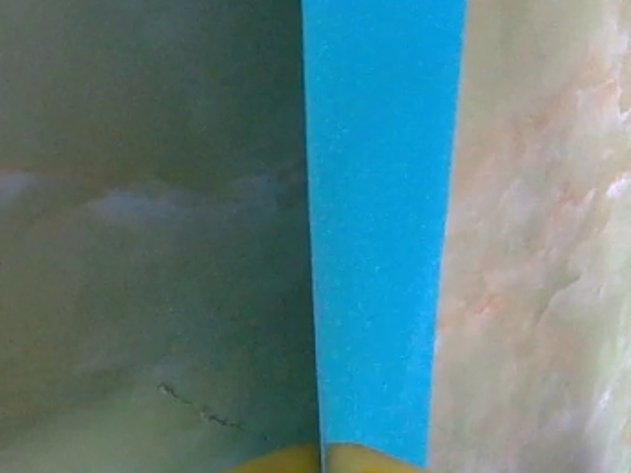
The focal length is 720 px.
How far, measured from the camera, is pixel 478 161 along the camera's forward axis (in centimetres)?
16.6

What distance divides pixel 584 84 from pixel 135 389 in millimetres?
149

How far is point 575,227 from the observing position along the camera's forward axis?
21.5cm

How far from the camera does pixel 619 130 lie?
22.2cm

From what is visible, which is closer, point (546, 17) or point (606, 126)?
point (546, 17)

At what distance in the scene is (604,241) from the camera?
0.234m

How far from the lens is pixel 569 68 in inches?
7.44

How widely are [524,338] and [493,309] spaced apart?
2.5 centimetres

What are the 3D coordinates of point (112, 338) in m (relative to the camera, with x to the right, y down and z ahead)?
(-0.030, 0.015, 0.105)

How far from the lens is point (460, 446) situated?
0.194 meters

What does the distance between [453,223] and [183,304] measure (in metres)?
0.075

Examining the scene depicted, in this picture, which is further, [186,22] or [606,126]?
[606,126]

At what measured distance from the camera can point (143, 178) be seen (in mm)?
102

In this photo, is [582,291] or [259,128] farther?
[582,291]

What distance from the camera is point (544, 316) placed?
213mm

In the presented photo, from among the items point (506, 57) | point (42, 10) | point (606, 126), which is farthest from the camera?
point (606, 126)

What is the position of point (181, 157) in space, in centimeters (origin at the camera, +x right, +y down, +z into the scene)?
(-2.0, -1.2, 10.6)

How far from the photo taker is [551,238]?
20.5cm

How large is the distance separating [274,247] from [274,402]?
3.1 centimetres

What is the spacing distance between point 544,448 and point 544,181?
9.8 centimetres

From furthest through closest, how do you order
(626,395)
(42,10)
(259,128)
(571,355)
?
(626,395) > (571,355) > (259,128) > (42,10)

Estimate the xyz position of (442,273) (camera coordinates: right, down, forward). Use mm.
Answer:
(29, 8, 166)
